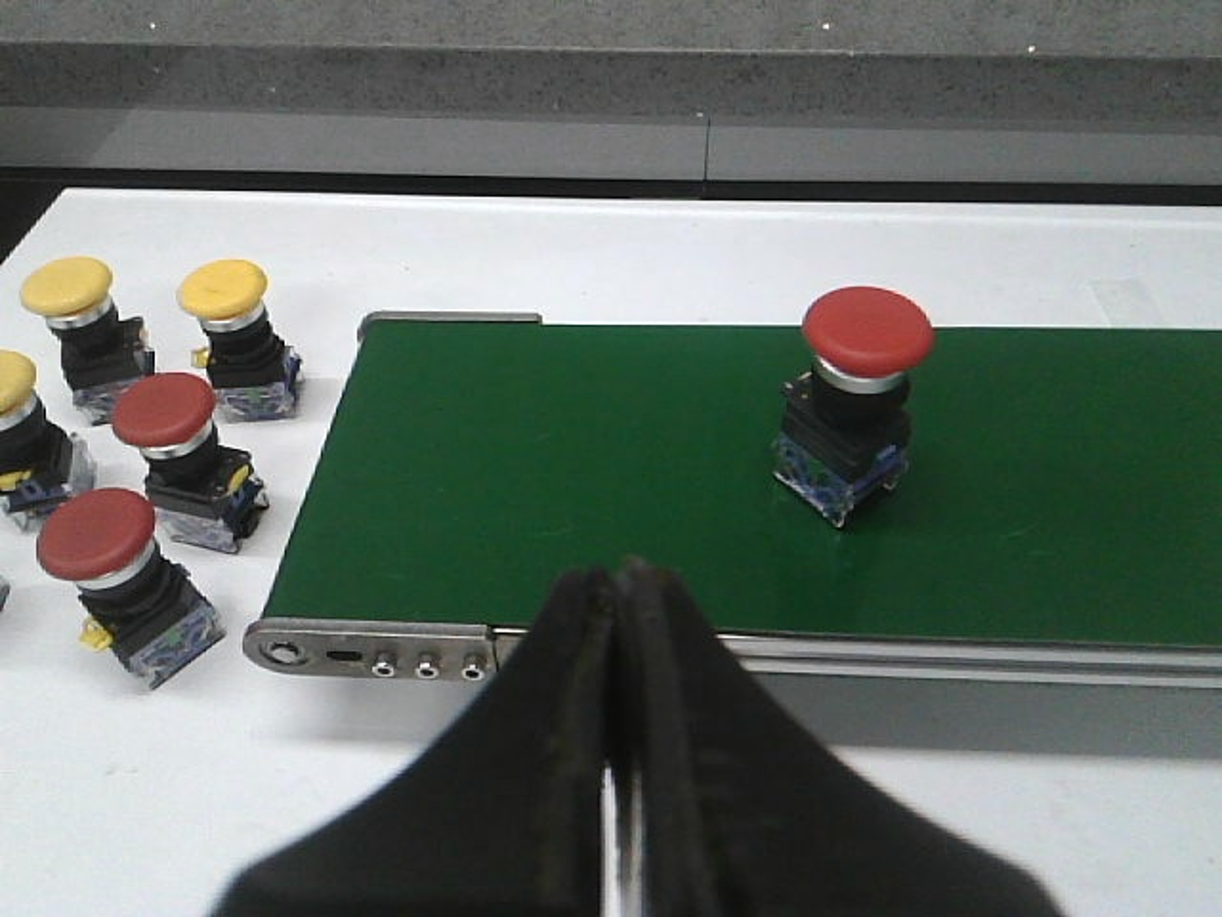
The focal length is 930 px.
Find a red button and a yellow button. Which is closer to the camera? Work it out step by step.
Red button: at (871, 333), depth ~ 28.3 cm
Yellow button: at (222, 291), depth ~ 41.1 cm
Depths: 28.3 < 41.1
Answer: red button
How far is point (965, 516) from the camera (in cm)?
32.4
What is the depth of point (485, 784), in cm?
6.8
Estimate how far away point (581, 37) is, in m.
0.528
